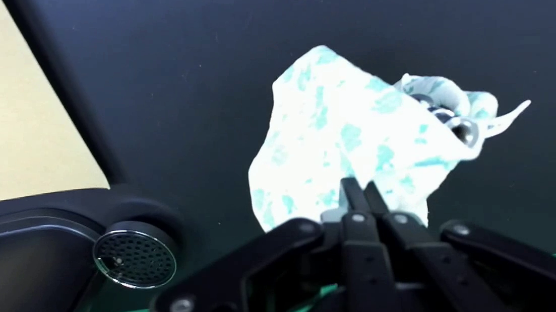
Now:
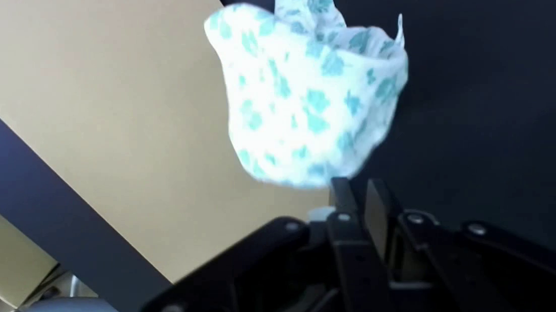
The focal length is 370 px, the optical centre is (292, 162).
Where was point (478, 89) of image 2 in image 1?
[255, 67]
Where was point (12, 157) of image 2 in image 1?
out of view
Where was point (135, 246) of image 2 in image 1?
out of view
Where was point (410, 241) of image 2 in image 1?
on the gripper
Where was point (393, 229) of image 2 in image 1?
on the gripper
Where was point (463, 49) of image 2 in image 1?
[241, 12]
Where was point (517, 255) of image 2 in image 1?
on the gripper
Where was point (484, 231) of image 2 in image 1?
on the gripper
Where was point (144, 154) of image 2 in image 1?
out of view
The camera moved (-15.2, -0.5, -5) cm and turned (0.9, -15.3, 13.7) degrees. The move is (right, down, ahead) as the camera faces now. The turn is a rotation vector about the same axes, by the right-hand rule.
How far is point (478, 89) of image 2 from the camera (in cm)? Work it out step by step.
Same point in image 1: (255, 67)
Lens distortion: small
With the camera's turn undone = (255, 67) rotated by (-0.9, 15.3, -13.7) degrees = (333, 73)
Disparity in x = 333 - 478 = -145 px
Pixels from centre = 333 - 292 = 41 px
Depth = (focal length * move right - pixels from centre * move ahead) / disparity = (370 * (-15.2) - 41 * (-5)) / (-145) = (-5624 - (-205)) / (-145) = -5419 / (-145) = 37.4 cm
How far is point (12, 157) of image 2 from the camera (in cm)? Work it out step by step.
Same point in image 1: out of view, so can't triangulate
Depth by eye ≈ 46.9 cm
